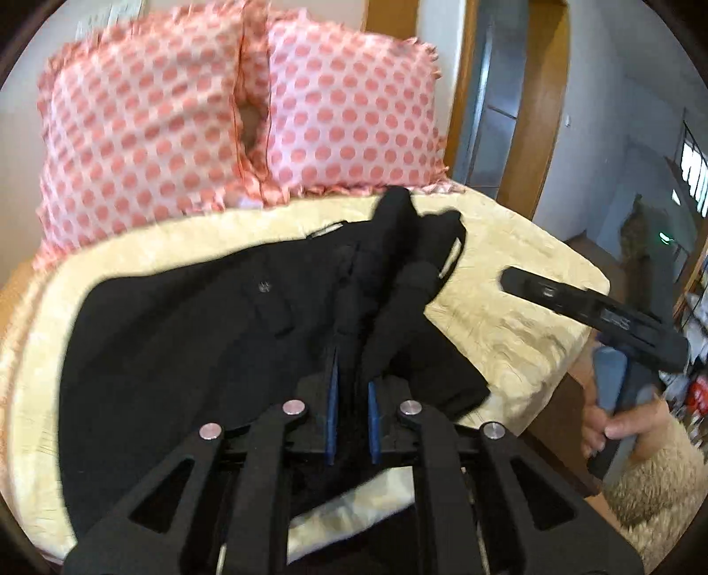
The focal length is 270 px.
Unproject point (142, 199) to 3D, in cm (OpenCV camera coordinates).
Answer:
(-34.5, -14.8, 32.6)

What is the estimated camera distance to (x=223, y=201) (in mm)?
394

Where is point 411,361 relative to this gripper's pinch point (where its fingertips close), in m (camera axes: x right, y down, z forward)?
(0.042, 0.016, 0.056)

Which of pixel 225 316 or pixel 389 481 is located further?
pixel 225 316

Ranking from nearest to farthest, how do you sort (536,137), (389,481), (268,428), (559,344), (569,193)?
(268,428)
(389,481)
(559,344)
(536,137)
(569,193)

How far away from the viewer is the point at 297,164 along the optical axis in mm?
443

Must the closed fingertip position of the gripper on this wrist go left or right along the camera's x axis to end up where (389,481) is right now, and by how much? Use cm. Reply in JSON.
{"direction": "right", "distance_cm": 2.1}

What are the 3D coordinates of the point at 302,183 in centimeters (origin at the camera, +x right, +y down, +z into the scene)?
(-9.2, -19.2, 45.6)

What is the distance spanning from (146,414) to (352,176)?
482 millimetres

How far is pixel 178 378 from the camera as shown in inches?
5.84

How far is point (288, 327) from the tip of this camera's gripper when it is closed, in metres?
0.068

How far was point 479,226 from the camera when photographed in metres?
0.440

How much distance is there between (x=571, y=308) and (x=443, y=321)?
0.419 feet

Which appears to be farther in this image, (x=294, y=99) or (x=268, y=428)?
(x=294, y=99)

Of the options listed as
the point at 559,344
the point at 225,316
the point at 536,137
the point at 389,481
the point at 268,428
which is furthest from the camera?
the point at 536,137

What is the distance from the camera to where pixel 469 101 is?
3.489 ft

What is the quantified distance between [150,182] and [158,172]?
0.021m

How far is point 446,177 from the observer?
0.663 m

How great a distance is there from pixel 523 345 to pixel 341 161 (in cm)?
41.5

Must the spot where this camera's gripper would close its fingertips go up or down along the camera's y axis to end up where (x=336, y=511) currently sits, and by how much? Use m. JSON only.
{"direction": "down", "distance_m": 0.084}

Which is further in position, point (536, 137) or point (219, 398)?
point (536, 137)

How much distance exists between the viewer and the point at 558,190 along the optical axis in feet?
4.726

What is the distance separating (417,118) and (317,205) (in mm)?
297

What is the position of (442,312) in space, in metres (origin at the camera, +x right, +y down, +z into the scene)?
(0.085, 0.021, 0.250)

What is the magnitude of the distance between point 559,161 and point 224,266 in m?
1.969

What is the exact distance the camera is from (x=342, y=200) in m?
0.461

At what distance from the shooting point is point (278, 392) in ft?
0.490
